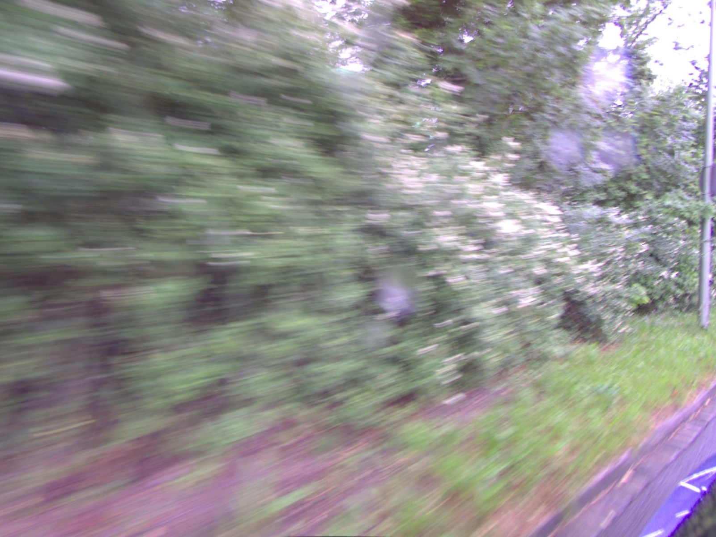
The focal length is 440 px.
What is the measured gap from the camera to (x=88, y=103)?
2.37 metres

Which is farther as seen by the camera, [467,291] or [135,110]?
[467,291]

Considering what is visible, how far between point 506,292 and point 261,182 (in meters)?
2.26

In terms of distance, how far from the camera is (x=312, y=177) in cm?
290

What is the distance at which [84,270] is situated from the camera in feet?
6.54

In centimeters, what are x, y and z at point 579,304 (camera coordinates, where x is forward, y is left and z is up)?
(675, -327, -52)

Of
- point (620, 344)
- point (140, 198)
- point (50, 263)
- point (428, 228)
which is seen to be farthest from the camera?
point (620, 344)

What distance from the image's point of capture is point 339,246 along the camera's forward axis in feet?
9.58

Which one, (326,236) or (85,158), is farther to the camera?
(326,236)

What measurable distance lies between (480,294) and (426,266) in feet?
1.87

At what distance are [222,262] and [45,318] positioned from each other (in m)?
0.88

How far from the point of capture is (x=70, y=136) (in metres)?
2.09

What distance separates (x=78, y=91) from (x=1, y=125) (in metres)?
0.35

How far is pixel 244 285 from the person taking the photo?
8.17 ft

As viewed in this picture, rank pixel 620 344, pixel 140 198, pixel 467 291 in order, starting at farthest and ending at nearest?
pixel 620 344
pixel 467 291
pixel 140 198

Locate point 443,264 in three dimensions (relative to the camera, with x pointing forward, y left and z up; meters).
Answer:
(3.66, -0.69, 0.04)

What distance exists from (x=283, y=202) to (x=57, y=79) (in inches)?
47.4

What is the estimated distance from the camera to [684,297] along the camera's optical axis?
10748 mm

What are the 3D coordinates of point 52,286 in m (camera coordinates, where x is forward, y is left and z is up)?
(2.28, 1.62, -0.09)

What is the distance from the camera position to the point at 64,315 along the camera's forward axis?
2003 mm

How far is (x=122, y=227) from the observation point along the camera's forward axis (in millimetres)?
2379

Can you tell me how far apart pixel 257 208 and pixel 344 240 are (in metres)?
1.02

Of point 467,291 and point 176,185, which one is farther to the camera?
point 467,291
